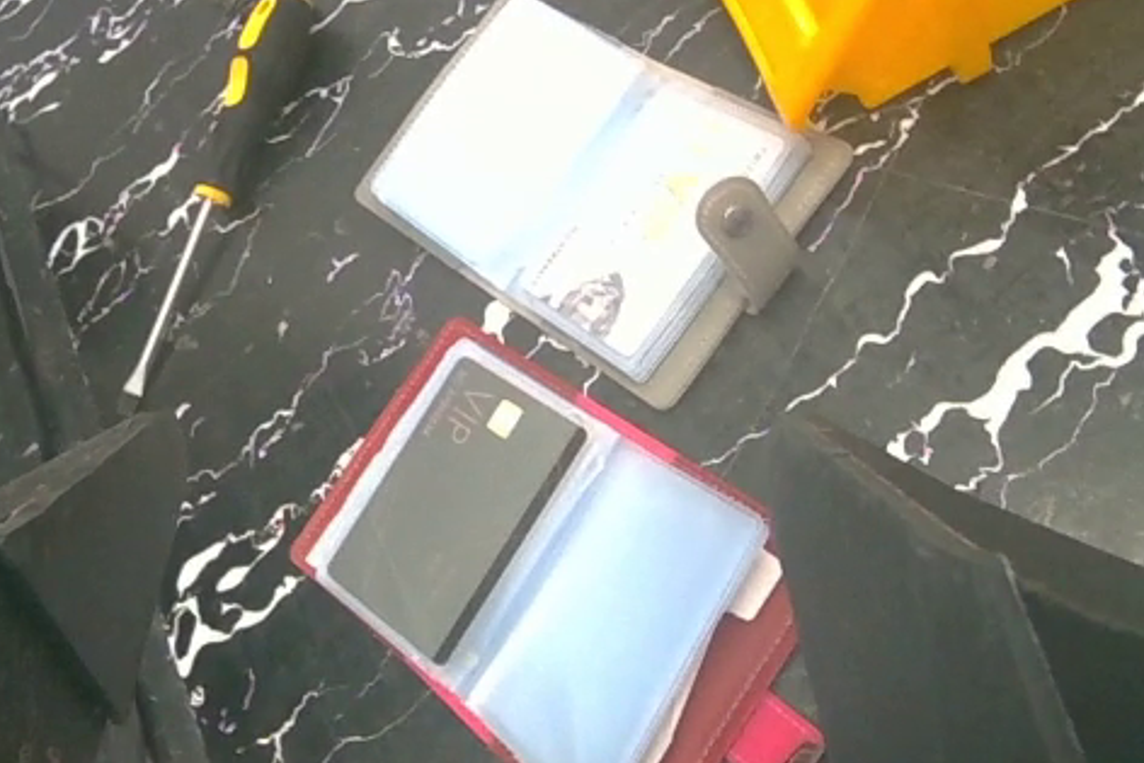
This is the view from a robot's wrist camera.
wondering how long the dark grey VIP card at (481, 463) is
85 mm
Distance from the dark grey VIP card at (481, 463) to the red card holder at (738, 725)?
109 mm
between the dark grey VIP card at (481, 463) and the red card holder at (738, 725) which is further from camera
The dark grey VIP card
